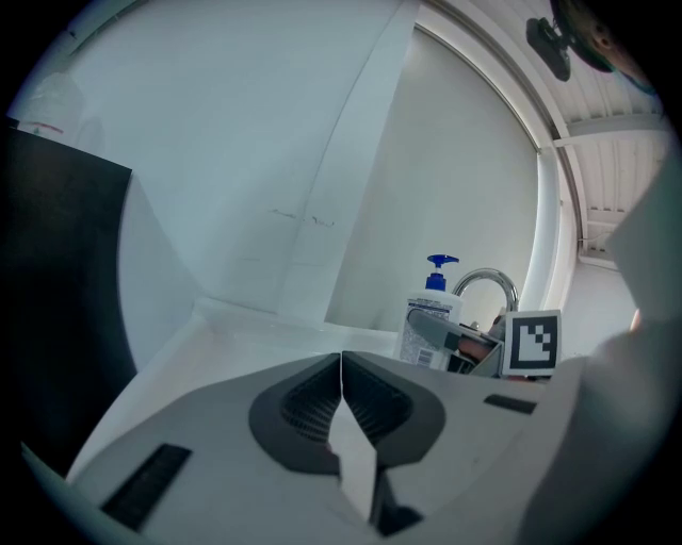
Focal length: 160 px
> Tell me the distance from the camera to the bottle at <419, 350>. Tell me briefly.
Somewhere near 7.7 inches.
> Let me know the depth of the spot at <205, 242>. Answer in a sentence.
It's about 9.6 inches away.
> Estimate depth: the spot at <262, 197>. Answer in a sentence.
It's 9.9 inches away.
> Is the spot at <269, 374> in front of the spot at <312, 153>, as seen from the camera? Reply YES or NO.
YES
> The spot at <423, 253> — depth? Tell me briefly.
Close to 21.0 inches.
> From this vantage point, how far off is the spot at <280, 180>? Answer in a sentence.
I'd say 10.0 inches.
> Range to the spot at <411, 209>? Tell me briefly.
Depth: 19.3 inches.
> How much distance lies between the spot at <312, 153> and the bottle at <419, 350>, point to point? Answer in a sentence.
It's about 14.6 inches.
